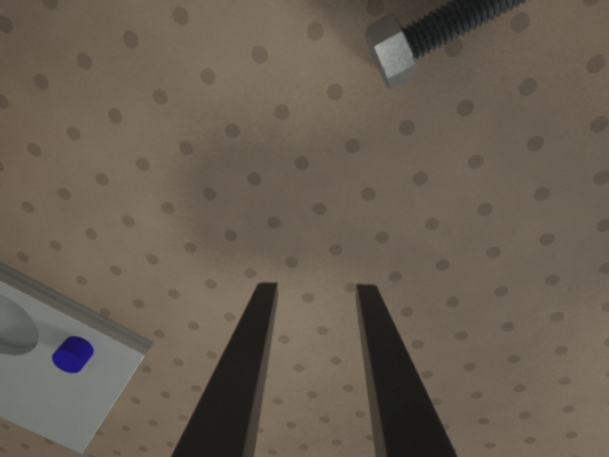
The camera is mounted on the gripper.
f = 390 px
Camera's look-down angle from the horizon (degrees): 62
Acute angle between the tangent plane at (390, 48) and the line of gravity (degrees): 90
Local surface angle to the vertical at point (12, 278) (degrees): 0
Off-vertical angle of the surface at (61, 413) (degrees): 90
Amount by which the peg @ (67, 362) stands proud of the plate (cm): 0.9
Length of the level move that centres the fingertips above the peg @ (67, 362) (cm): 12.6
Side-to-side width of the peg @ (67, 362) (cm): 1.4
